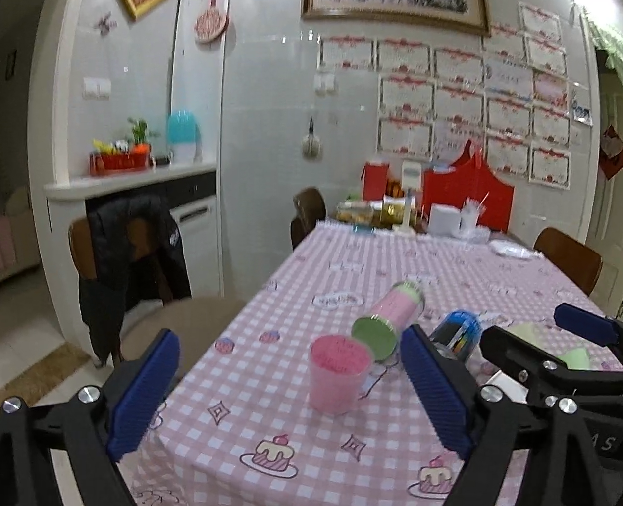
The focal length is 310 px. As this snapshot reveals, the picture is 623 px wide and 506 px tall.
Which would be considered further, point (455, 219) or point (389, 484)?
point (455, 219)

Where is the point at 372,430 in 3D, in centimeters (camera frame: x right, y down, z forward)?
(6.6, 18.5, 27.8)

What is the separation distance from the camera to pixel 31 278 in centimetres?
171.9

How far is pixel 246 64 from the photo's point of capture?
1362 mm

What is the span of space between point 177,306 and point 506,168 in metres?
1.58

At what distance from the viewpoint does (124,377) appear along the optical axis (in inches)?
3.01

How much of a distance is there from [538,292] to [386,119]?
104.3 centimetres

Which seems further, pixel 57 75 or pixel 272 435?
pixel 57 75

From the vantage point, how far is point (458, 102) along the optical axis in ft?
3.95

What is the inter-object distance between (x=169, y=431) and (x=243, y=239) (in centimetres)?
149.5

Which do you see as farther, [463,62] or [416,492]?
[463,62]

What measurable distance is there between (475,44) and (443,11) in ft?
0.73

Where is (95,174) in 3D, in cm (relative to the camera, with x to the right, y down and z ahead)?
(-86.0, -31.5, 97.2)

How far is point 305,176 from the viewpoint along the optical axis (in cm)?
150.2

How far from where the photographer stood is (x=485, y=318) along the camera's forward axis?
49.6 cm

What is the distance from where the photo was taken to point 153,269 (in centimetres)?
100.8

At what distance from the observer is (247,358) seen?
373mm
